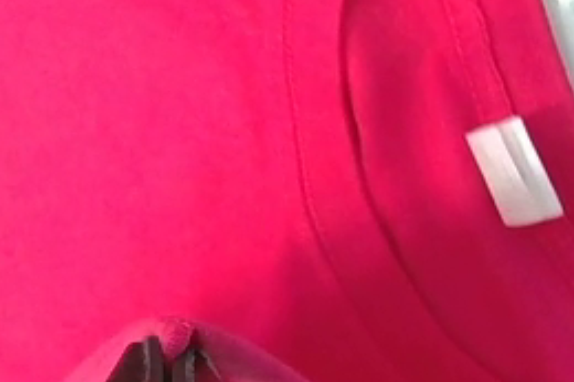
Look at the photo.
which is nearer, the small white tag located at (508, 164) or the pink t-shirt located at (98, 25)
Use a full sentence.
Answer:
Of the small white tag located at (508, 164) and the pink t-shirt located at (98, 25), nearest the camera position is the small white tag.
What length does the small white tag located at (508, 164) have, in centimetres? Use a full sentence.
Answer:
Taking its longest dimension, the small white tag located at (508, 164) measures about 2.5 centimetres.
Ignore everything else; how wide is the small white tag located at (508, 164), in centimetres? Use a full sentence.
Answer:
To fit around the small white tag located at (508, 164), the fingers should spread 1.5 centimetres.
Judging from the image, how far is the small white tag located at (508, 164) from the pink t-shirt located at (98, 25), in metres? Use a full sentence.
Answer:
The Euclidean distance from the small white tag located at (508, 164) to the pink t-shirt located at (98, 25) measures 0.136 metres.
